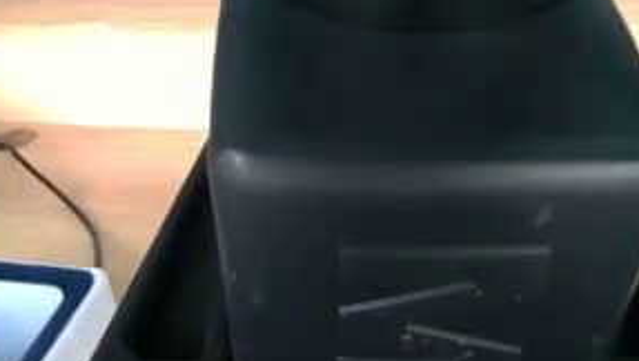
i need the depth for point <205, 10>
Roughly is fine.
Estimated at 60 cm.
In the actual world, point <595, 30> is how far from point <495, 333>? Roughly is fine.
Around 3 cm, point to point.
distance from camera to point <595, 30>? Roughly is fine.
Estimated at 6 cm.
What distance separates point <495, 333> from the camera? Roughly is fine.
Roughly 6 cm from the viewpoint.
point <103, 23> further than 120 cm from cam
No.
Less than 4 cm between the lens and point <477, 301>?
No.
